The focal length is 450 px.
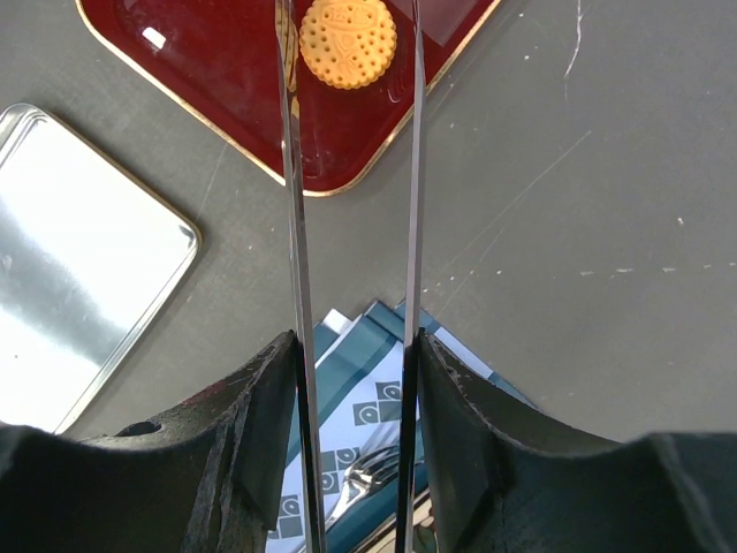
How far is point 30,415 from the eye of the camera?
276mm

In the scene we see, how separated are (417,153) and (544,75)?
80mm

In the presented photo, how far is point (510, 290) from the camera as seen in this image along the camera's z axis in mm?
267

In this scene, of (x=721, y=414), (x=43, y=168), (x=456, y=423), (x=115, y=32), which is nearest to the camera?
(x=456, y=423)

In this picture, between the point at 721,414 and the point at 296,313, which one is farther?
the point at 721,414

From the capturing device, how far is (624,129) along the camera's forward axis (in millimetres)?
249

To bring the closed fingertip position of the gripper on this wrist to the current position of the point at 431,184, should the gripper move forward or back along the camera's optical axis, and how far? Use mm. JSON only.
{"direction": "forward", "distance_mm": 104}

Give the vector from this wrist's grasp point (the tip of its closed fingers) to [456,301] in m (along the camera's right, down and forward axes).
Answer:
(0.056, -0.008, 0.118)

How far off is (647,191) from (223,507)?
27.6 centimetres

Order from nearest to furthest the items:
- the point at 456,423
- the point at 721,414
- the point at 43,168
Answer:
the point at 456,423 < the point at 43,168 < the point at 721,414

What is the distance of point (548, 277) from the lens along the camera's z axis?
266 millimetres

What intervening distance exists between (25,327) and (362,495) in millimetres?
229

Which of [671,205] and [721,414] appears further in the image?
[721,414]

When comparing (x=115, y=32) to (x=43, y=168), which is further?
(x=43, y=168)

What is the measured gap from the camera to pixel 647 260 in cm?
26.5

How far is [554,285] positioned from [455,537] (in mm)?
208

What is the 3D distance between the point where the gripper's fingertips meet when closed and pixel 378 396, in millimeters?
135

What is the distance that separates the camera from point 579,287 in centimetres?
26.7

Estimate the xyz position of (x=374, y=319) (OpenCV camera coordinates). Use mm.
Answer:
(4, 23, 263)

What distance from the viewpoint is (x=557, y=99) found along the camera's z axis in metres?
0.245

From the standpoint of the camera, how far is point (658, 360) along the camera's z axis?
0.912ft

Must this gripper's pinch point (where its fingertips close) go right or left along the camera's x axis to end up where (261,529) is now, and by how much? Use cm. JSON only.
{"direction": "left", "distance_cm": 1.9}

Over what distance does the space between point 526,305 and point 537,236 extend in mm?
41

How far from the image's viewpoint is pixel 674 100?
0.808ft

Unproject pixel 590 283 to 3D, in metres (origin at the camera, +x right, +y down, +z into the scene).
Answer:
(0.132, 0.002, 0.267)

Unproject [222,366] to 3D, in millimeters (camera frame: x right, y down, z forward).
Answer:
(-88, 52, 273)

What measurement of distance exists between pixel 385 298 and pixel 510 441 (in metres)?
0.202
